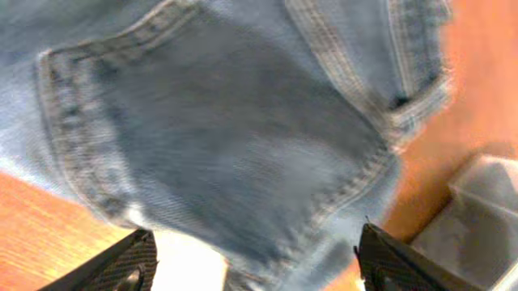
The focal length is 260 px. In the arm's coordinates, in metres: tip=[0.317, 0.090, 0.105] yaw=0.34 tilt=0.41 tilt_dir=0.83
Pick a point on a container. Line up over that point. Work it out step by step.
Container: pixel (486, 219)
Going straight down, the gripper lands at: (203, 153)
Error right in the picture ≈ 0.293 m
Error up in the picture ≈ -0.092 m
Picture right, in the arm's axes = (cos(yaw), sin(yaw)) = (cos(0.34), sin(0.34)) = (0.943, 0.333)
Picture up, in the arm's axes = (-sin(yaw), cos(yaw)) = (-0.333, 0.943)
Move = error right * picture right + error up * picture up = 0.293 * (0.943, 0.333) + (-0.092) * (-0.333, 0.943) = (0.307, 0.011) m
Target = tip + move = (0.317, 0.090) + (0.307, 0.011) = (0.624, 0.101) m
Length of the move = sqrt(0.307^2 + 0.011^2) = 0.307 m
Lined up already (within 0.02 m)? 0.307 >= 0.02, so no
